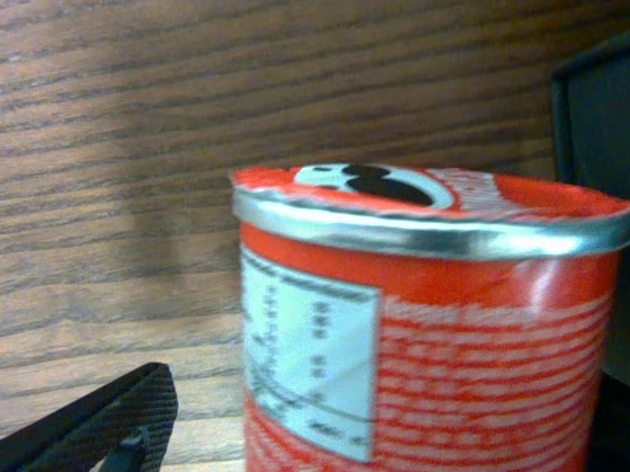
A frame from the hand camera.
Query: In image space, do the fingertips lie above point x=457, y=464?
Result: Yes.
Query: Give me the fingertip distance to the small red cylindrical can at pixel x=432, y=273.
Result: Distance is 52 mm.
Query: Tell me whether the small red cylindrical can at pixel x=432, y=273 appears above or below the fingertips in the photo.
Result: The small red cylindrical can at pixel x=432, y=273 appears above the fingertips in the photo.
